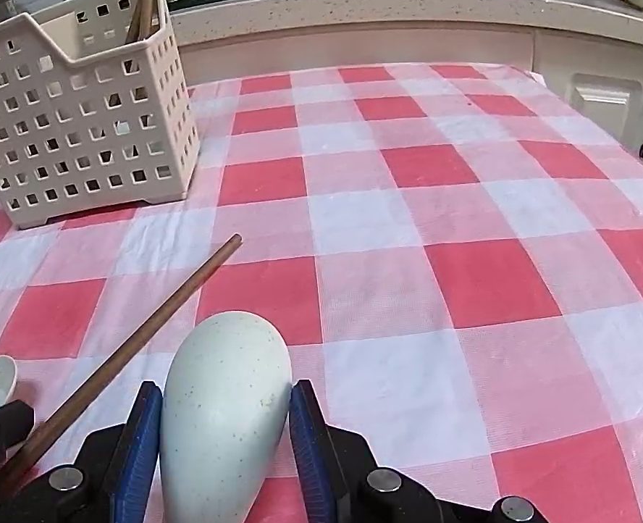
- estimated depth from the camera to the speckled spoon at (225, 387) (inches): 4
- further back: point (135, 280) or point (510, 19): point (510, 19)
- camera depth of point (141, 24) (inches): 10
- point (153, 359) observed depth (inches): 7
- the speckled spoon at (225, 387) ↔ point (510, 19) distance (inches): 22
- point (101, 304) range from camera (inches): 8
